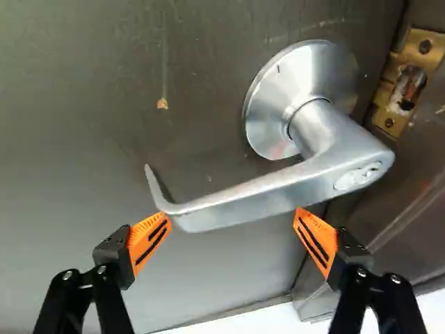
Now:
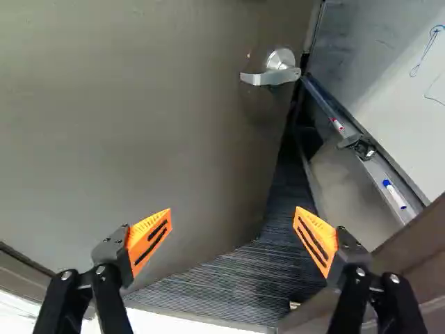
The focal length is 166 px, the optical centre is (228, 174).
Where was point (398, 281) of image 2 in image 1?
on the gripper
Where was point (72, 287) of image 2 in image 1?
on the gripper
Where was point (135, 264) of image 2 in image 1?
on the gripper
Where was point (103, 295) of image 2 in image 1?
on the gripper
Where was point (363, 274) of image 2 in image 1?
on the gripper
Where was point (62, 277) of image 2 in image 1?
on the gripper
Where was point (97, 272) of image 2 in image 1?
on the gripper
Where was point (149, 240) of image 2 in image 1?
on the gripper
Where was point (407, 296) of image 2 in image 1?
on the gripper
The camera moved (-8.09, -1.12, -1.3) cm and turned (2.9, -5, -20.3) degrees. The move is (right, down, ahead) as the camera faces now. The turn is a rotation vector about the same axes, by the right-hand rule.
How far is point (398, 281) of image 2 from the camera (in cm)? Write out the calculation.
In image 1: it moves with the camera, so can't triangulate
Depth ≈ 9.6 cm
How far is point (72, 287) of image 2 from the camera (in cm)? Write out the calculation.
In image 1: it moves with the camera, so can't triangulate
Depth ≈ 9.5 cm
